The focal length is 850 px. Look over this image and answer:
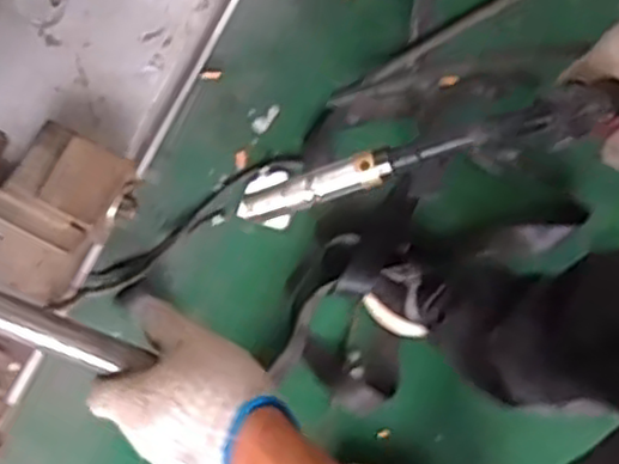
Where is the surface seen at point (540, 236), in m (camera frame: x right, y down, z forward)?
(0.371, 0.004, 1.442)

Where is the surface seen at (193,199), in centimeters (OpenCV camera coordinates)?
(-19.6, -5.5, 141.7)

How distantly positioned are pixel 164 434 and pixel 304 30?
3.758 feet

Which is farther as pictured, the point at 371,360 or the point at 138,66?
the point at 371,360

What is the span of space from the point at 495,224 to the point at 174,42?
0.714 meters

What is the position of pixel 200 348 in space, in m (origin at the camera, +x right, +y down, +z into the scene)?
(-0.067, 0.071, 0.521)

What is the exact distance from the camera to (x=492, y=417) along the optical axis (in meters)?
1.356

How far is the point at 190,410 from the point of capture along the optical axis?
0.490 metres

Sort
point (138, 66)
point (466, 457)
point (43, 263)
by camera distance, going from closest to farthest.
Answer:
1. point (43, 263)
2. point (138, 66)
3. point (466, 457)

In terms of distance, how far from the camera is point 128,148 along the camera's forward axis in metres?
0.904

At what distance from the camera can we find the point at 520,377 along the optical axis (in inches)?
45.65

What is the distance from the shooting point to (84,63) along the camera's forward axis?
910 mm

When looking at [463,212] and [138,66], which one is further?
[463,212]

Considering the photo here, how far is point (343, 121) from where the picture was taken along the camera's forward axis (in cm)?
149.9

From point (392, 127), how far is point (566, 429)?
551 millimetres

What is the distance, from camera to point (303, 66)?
5.000 ft

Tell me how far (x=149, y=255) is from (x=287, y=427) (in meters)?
0.914

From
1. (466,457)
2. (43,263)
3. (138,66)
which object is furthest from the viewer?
(466,457)

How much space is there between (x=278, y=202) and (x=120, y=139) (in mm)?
376

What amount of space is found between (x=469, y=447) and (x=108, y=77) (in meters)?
0.796

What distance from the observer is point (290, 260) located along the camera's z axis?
140.3cm

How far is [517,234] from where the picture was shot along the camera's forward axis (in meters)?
1.443

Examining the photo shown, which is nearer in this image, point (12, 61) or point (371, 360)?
point (12, 61)
